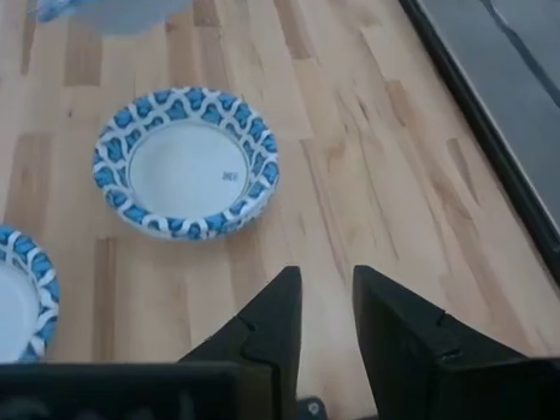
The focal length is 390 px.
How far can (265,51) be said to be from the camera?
578 mm

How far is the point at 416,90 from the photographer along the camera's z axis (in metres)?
0.568

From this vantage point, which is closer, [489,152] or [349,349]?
[349,349]

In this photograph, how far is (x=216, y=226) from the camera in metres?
0.365

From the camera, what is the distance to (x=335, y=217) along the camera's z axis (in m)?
0.445

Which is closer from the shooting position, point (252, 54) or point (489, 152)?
point (489, 152)

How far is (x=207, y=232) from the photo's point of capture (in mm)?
363

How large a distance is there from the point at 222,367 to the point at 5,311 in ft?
1.337

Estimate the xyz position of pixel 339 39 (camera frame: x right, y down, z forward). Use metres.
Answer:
(0.093, -0.269, 0.611)

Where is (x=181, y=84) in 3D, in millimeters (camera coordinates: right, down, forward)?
(-132, -168, 526)

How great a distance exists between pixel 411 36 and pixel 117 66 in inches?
17.98

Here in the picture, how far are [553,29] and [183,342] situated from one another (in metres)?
2.830

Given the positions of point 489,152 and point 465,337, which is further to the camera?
point 489,152

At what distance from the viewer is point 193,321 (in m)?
0.370

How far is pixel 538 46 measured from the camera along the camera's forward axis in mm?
2164

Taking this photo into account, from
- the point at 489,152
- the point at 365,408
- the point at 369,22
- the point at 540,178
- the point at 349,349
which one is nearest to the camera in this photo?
the point at 365,408

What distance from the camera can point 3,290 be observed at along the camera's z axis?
36.1 cm

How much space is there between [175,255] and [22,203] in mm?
174

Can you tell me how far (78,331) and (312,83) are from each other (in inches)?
16.49

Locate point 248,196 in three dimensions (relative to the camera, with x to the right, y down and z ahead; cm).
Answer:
(-3.1, -1.3, 39.0)

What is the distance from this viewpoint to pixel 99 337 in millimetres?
355

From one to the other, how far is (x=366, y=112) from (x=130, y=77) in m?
0.322

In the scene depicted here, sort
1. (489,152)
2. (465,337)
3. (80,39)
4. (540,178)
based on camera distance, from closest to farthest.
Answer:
(465,337)
(489,152)
(80,39)
(540,178)
